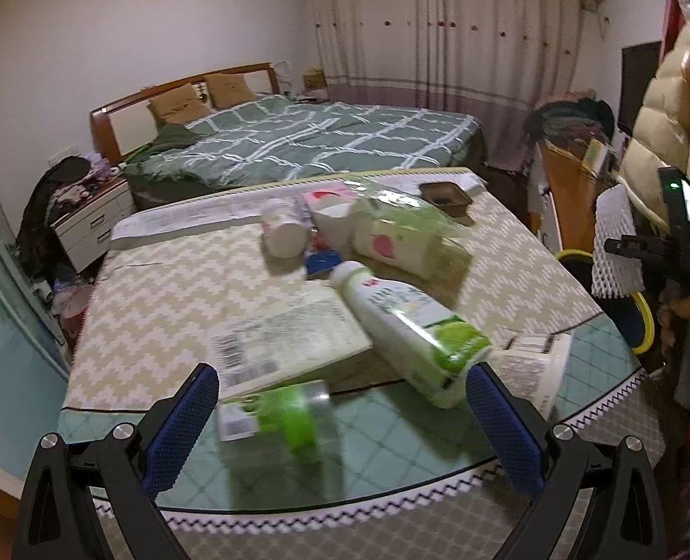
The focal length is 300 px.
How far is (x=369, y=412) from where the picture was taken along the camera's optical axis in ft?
0.678

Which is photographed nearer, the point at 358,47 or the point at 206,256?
the point at 206,256

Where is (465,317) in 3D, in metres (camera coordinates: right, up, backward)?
(0.115, -0.035, -0.273)

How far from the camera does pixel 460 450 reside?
17.8 centimetres

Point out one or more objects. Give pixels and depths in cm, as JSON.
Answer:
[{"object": "green-capped bottle", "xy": [277, 411], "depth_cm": 15.9}, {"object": "table", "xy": [144, 305], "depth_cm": 29.4}]

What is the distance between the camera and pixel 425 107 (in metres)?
2.662

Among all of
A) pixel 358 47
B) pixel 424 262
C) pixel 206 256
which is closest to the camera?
pixel 424 262

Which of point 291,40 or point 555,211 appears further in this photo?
point 291,40

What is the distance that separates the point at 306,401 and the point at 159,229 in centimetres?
39.0

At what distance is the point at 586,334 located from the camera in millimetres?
245

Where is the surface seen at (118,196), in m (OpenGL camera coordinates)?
(-1.416, 0.535, -1.458)

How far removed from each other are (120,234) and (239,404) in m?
0.401

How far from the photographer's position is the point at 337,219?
0.327 m

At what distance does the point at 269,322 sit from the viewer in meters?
0.234

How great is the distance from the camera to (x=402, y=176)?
47.9cm

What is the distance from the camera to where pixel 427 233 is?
0.902ft

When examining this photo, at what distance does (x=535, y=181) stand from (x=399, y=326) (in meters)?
1.984

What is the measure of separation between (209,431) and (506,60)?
322.2cm
